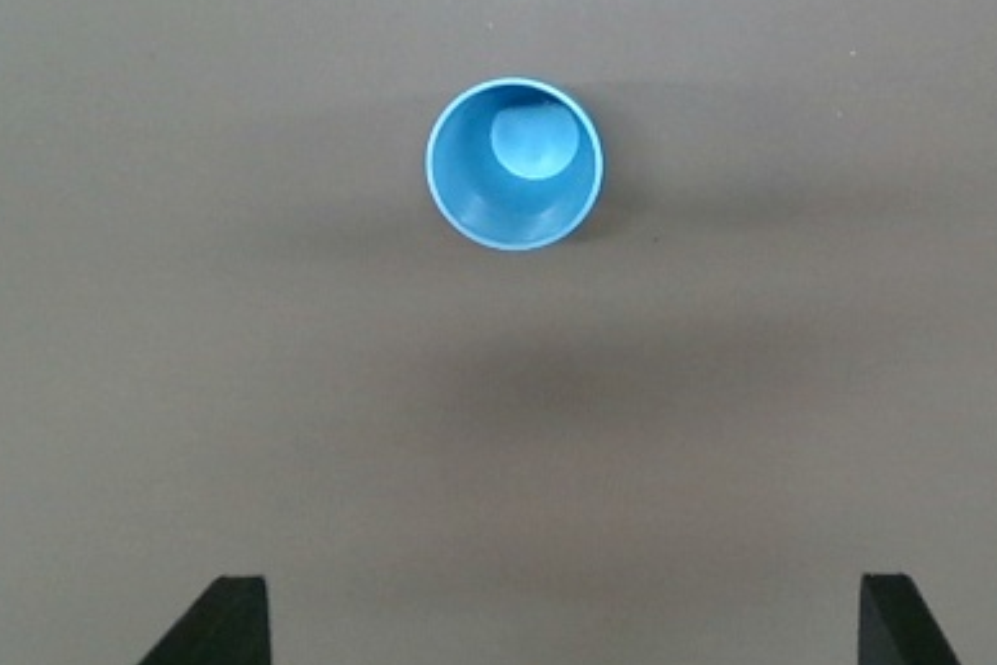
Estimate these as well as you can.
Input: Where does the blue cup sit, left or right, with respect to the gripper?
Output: left
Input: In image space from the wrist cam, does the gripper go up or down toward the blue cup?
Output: up
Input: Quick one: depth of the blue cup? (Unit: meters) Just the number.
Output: 0.548
